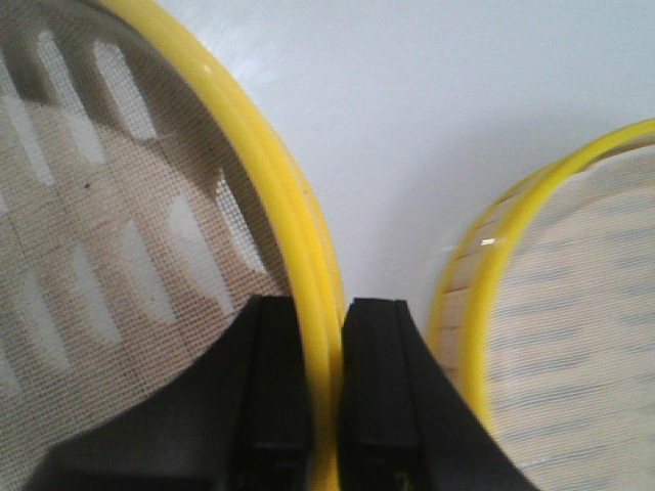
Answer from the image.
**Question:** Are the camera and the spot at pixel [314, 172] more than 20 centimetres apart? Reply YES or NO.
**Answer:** YES.

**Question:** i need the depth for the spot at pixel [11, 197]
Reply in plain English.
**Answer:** The spot at pixel [11, 197] lies at roughly 18.3 centimetres from the camera.

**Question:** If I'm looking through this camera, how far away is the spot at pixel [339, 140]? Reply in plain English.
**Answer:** The depth of the spot at pixel [339, 140] is 28.5 centimetres.

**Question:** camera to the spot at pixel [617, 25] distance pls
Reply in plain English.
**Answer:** Judging by eye, the spot at pixel [617, 25] is 31.2 centimetres from the camera.

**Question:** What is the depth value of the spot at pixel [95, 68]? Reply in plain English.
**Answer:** The range from the camera to the spot at pixel [95, 68] is 17.9 centimetres.

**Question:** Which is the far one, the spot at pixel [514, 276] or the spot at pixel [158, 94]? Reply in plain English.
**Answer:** Seen from the camera, of the spot at pixel [514, 276] and the spot at pixel [158, 94] the further one is the spot at pixel [514, 276].

